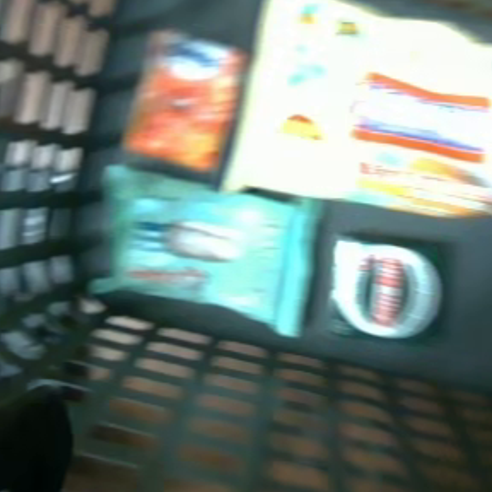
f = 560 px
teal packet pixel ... x=200, y=257
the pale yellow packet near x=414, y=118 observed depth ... 332 millimeters.
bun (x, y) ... Not in view.
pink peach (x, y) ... Not visible.
